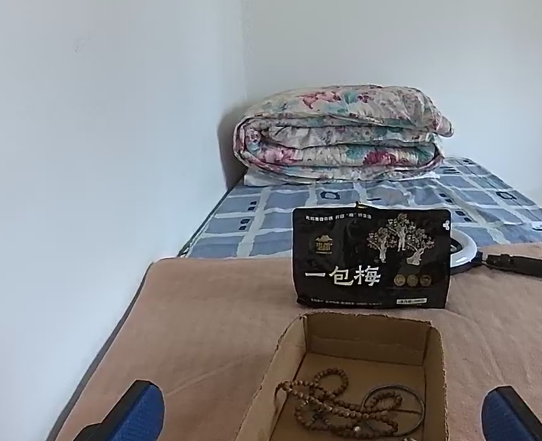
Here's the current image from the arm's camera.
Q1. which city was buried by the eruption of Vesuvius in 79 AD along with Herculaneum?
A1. Pompeii was buried by that eruption.

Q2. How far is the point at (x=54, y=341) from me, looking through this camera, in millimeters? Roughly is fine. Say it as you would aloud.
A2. four hundred twenty-eight millimetres

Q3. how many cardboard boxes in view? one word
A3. One

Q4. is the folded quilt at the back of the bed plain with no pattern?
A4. No, the folded quilt has a floral pattern.

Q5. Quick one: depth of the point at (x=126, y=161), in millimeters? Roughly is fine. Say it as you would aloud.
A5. six hundred sixty-eight millimetres

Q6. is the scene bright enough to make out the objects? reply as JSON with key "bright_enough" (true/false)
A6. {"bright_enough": true}

